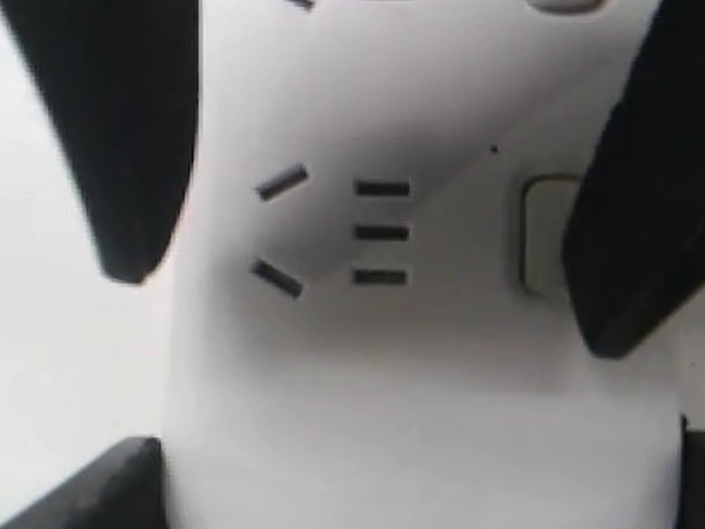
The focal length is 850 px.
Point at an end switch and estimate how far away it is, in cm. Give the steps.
Location: (538, 235)
Edges: (536, 294), (552, 174)
Apparent size = sqrt((552 - 536)^2 + (294 - 174)^2) = 121 px
Real size: about 1.7 cm
Depth = focal length * real size / apparent size = 850 * 1.7 / 121 = 11.9 cm
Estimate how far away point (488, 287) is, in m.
0.11
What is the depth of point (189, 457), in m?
0.11
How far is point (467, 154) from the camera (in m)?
0.12
